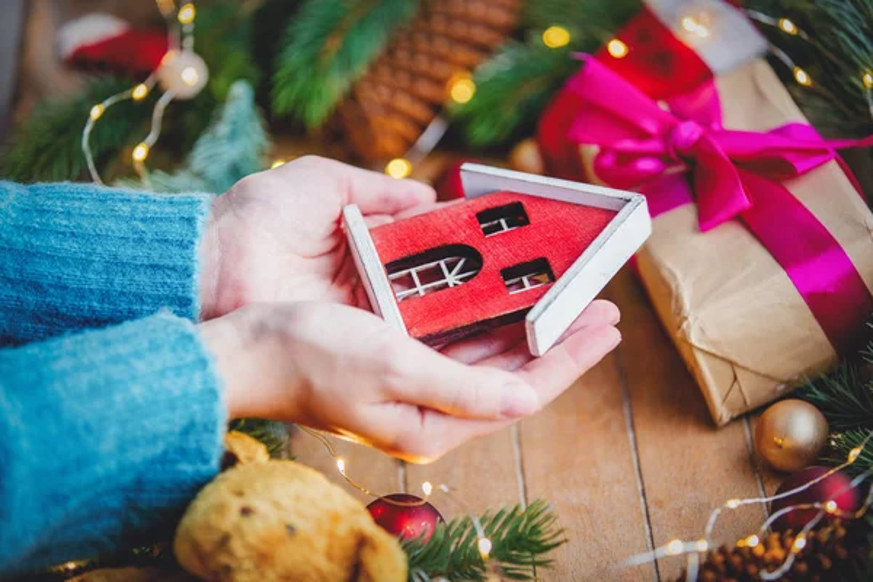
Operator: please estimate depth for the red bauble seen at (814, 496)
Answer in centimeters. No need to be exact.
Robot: approx. 61 centimeters
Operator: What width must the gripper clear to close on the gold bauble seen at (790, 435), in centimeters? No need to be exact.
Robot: approx. 4 centimeters
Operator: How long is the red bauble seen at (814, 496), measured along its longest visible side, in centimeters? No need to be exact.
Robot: approx. 4 centimeters
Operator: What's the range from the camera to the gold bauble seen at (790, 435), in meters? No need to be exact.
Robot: approx. 0.66 meters
